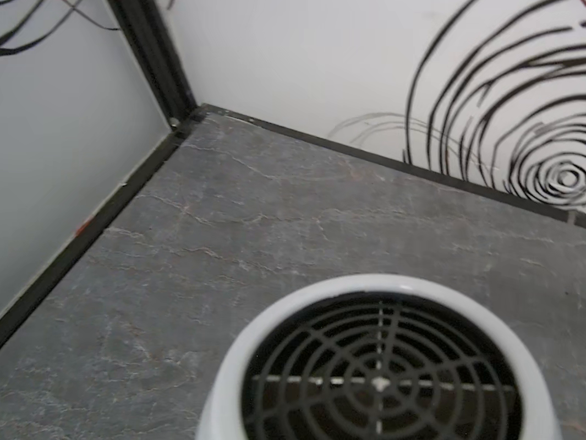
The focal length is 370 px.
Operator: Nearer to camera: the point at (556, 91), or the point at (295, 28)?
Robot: The point at (556, 91)
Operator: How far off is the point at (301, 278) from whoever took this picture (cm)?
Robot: 30.9 cm
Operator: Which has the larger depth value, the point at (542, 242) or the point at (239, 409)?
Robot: The point at (542, 242)
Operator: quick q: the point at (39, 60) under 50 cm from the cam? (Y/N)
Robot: Y
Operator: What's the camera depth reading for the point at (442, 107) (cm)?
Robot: 33.4 cm
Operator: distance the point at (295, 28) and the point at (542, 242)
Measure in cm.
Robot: 29.0 cm
